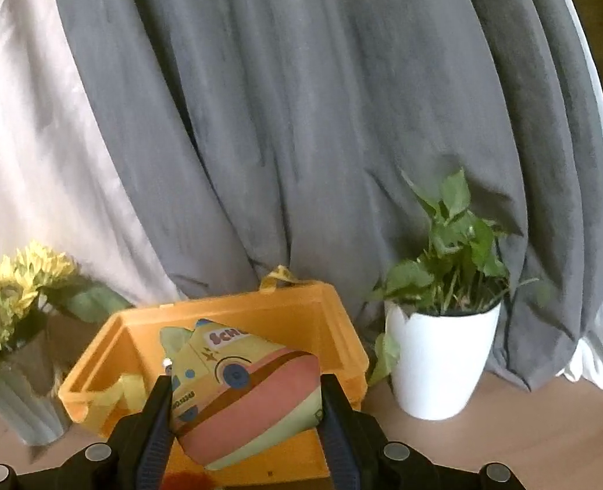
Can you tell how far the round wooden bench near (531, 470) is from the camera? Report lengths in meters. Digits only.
0.276

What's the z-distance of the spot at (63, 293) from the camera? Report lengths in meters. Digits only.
0.411

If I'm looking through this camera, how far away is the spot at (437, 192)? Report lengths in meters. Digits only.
0.425

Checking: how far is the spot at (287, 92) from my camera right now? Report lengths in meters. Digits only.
0.378

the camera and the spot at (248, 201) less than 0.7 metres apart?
yes

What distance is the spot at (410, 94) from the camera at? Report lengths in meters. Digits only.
0.395

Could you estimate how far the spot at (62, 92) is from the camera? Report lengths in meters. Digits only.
0.407

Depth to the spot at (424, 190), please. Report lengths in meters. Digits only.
0.442

